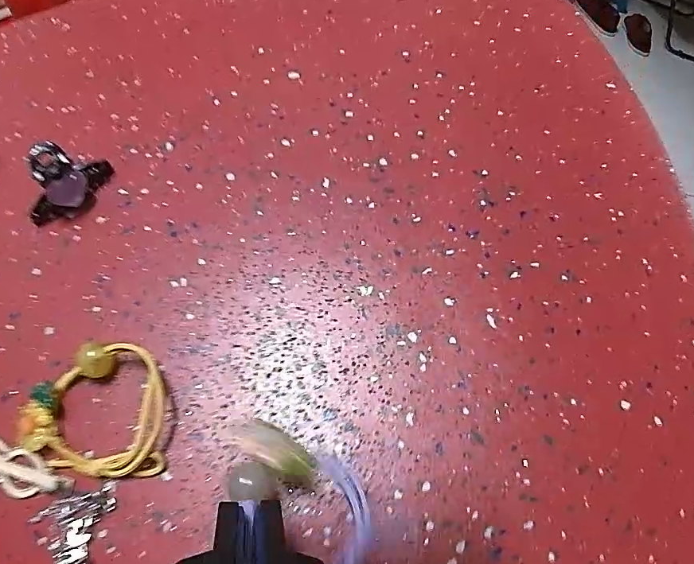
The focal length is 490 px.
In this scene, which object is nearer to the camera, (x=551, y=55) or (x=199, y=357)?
(x=199, y=357)

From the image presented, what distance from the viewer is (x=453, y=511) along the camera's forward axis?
0.470 ft

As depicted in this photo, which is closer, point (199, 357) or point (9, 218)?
point (199, 357)

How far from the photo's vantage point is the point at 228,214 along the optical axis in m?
0.191

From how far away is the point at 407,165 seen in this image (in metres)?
0.205

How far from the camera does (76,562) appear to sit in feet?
0.415

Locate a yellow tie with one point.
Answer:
[130,425]

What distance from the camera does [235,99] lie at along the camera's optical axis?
22.4 cm

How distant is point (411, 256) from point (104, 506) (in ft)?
0.466

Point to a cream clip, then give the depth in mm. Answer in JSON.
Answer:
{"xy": [2, 468], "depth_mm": 138}

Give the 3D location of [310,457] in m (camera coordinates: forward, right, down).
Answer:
(0.149, -0.011, 0.056)

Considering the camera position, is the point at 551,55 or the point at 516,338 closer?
the point at 516,338

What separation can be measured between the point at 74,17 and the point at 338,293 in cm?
29.2

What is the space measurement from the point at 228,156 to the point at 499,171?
0.382 ft

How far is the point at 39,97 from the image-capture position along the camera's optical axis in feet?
0.776

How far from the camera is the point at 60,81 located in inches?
9.53

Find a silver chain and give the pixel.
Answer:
[78,528]

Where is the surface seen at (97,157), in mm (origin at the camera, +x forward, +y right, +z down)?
(209, -113, -65)

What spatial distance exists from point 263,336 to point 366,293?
0.040 metres

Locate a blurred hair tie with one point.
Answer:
[360,512]

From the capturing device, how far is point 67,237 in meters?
0.187
